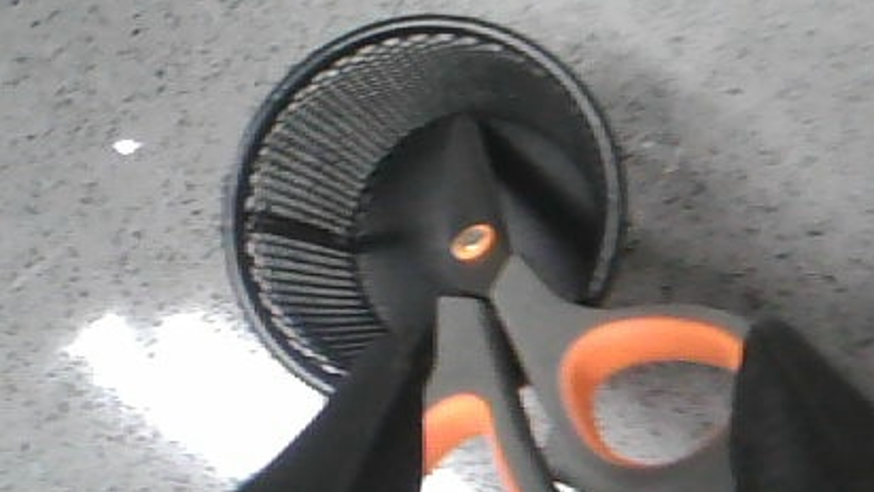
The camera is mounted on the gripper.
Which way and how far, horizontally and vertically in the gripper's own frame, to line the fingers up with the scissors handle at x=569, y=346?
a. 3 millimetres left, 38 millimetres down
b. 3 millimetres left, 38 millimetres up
a.

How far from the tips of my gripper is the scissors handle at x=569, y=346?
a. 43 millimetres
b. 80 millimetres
b.

